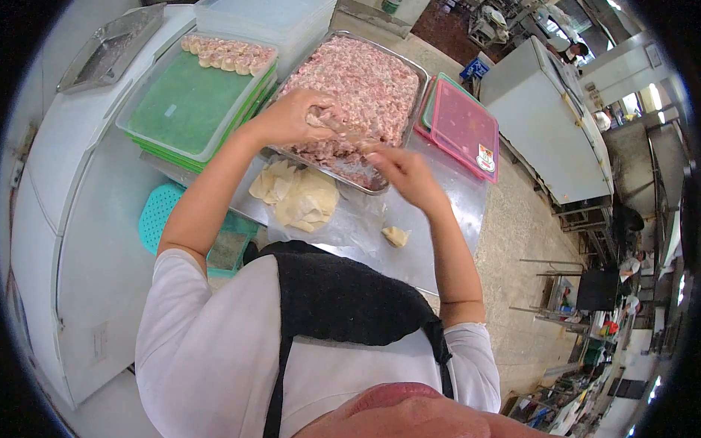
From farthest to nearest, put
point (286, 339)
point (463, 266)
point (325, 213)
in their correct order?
point (325, 213)
point (463, 266)
point (286, 339)

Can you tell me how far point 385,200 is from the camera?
57.4 centimetres

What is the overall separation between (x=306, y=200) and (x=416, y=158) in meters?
0.259

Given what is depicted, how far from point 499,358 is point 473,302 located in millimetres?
2345

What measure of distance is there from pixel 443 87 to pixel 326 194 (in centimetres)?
55.3

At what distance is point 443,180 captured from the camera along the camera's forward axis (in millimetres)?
621

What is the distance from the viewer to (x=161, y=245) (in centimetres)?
23.7

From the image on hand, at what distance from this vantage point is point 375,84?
532 mm

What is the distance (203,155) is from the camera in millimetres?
318

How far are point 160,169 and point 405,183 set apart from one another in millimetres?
596

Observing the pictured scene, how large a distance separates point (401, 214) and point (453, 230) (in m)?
0.266

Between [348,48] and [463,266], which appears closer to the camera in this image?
[463,266]

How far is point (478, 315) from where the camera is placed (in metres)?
0.324

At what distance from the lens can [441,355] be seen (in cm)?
21.4

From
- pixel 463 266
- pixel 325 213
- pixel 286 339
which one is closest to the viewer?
pixel 286 339

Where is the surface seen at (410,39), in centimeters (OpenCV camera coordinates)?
(66.6, -197.3, 187.7)

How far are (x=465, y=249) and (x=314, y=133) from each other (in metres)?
0.284

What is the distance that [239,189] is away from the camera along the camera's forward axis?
48.1 cm

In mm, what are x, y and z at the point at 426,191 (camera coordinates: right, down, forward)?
(106, -39, 307)

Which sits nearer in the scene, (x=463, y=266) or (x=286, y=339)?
(x=286, y=339)

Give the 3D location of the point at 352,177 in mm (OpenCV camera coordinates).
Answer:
(5, -97, 525)

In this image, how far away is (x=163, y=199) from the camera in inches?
24.52
